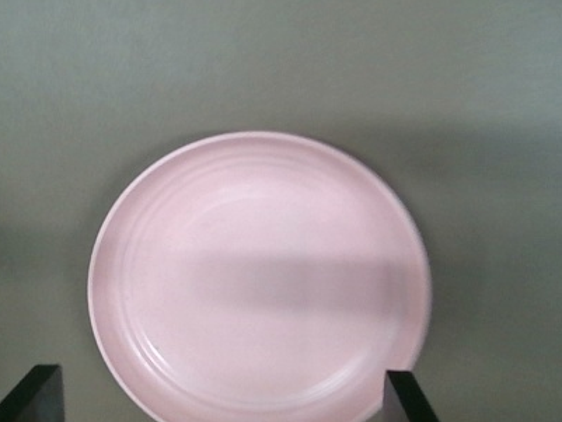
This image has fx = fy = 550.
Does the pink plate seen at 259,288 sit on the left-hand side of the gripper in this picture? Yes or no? no
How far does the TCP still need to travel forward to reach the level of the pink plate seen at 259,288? 0.173 metres
